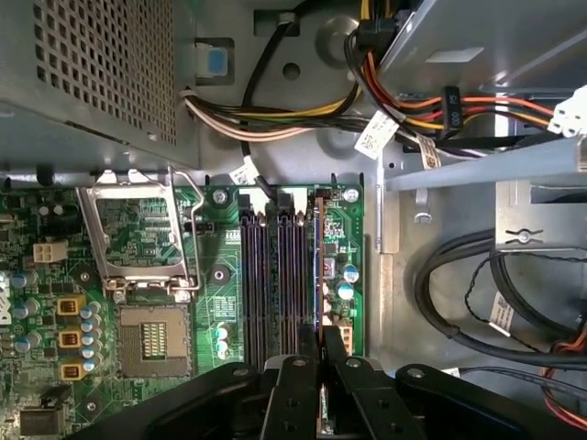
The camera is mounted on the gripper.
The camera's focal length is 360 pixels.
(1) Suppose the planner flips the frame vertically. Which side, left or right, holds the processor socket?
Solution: left
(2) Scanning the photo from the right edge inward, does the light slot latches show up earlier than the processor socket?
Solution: yes
